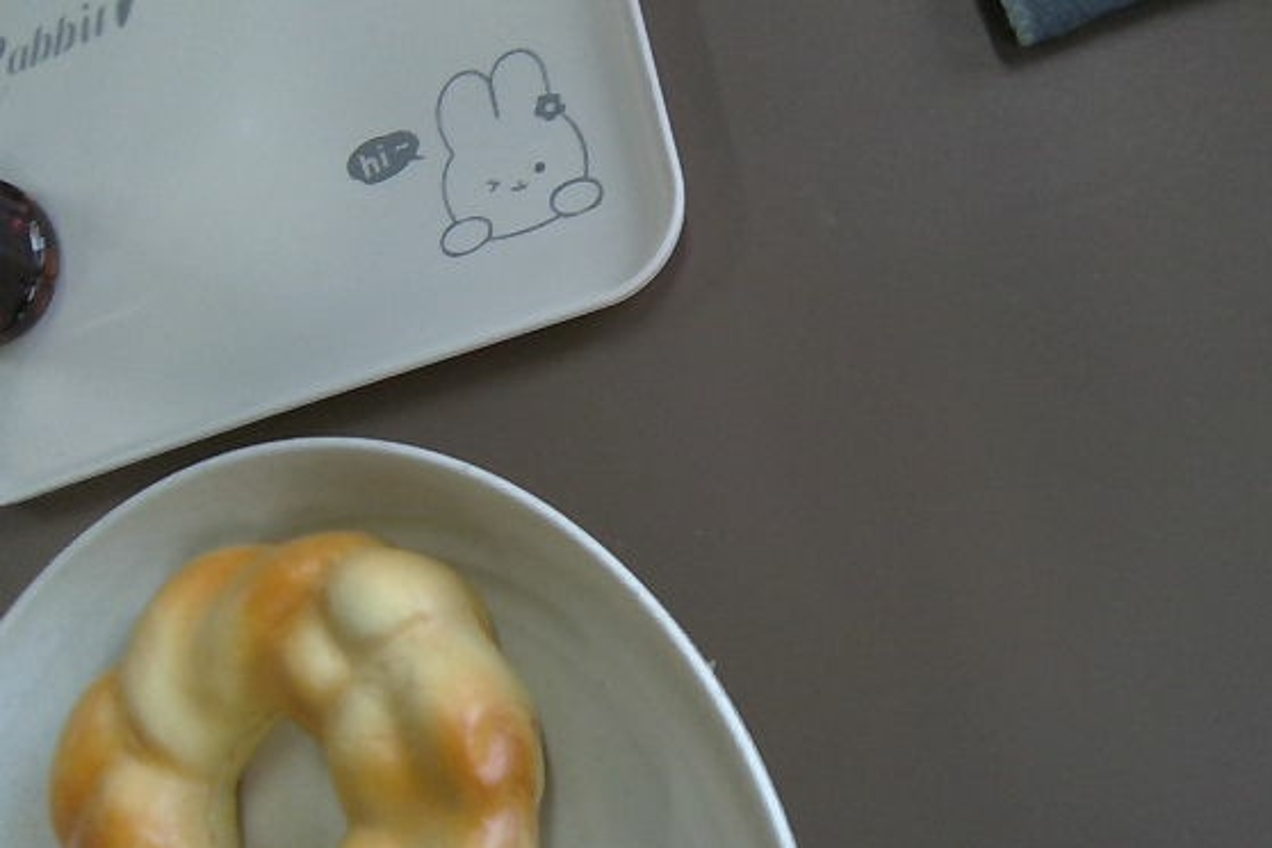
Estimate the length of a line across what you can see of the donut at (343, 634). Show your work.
Physical size ≈ 9.4 cm
Edge pixels: (53, 776), (543, 776)
Apparent size = 543 - 53 = 490 px
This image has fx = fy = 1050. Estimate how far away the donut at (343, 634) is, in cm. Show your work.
Distance = focal length * physical size / apparent size = 1050 * 9.4 / 490 = 20.1 cm
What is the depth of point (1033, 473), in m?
0.314
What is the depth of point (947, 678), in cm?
31.6
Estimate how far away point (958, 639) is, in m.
0.315
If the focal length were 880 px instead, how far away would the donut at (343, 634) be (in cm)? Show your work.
Distance = focal length * physical size / apparent size = 880 * 9.4 / 490 = 16.9 cm
